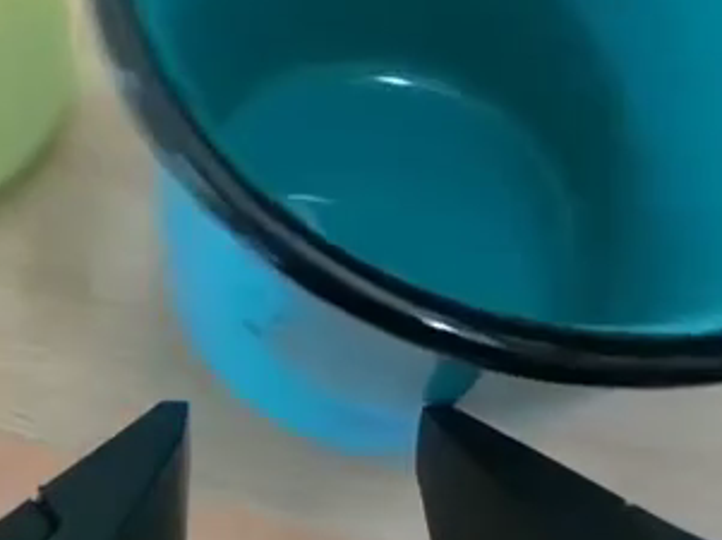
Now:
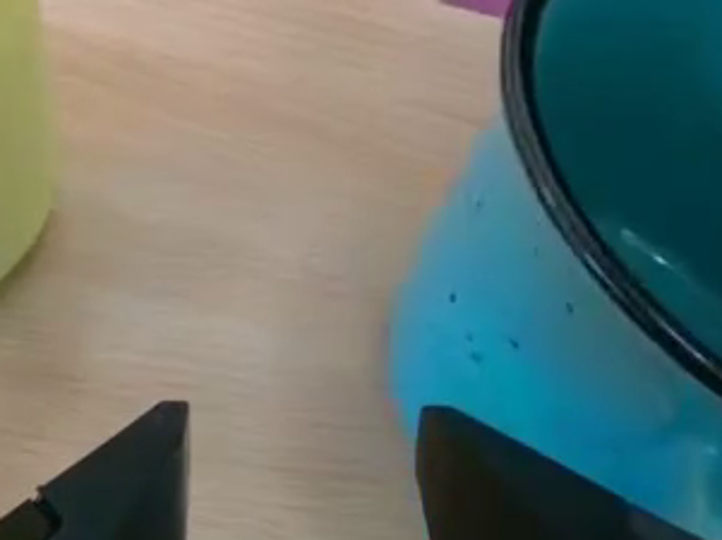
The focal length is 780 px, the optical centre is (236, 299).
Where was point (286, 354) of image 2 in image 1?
hidden
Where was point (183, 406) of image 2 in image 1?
on the gripper
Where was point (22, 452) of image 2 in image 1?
[26, 360]
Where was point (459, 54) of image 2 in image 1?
out of view
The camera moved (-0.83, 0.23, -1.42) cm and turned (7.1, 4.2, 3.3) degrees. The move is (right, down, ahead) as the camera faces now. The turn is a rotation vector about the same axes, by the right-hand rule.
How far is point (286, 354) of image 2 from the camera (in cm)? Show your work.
In image 1: hidden, so can't triangulate
Estimated depth ≈ 19.9 cm
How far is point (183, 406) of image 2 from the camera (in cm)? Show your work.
In image 1: it moves with the camera, so can't triangulate
Estimated depth ≈ 10.6 cm
